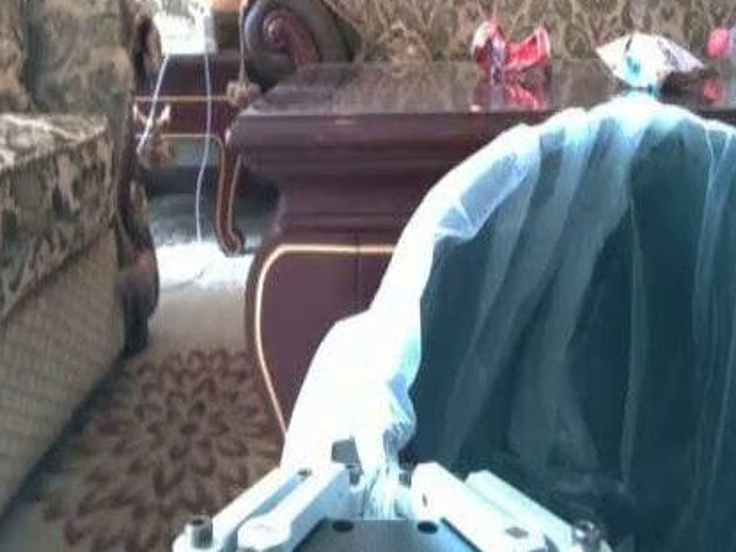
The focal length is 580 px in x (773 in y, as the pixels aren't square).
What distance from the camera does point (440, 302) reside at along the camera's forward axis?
203mm

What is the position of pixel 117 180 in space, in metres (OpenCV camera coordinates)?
(-0.527, -0.152, 1.183)

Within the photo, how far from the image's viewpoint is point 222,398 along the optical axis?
120.5 cm

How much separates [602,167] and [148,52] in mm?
1312

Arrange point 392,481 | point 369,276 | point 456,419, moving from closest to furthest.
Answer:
1. point 392,481
2. point 456,419
3. point 369,276

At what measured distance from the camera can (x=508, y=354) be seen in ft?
0.75

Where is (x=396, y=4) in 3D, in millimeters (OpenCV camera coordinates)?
(104, -775, 2179)

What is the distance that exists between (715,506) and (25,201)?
851mm

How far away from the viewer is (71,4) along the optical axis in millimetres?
1158

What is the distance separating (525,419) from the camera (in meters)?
0.24

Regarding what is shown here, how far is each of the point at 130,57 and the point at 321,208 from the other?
81.9 cm

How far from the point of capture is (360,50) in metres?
1.77

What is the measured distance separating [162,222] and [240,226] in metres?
0.34

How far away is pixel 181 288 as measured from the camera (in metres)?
1.68

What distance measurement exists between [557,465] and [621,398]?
0.03 metres

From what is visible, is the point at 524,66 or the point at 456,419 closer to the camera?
the point at 456,419

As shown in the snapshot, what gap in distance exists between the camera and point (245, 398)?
120.0cm

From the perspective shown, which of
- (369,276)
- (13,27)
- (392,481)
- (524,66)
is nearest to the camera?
(392,481)

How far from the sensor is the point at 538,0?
2.21m

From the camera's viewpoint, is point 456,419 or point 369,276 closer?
point 456,419

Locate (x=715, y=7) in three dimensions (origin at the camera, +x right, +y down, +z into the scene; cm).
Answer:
(129.0, -74.9, 218.0)

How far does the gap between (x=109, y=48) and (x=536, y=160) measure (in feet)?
3.84

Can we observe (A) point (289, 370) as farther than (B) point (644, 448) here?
Yes
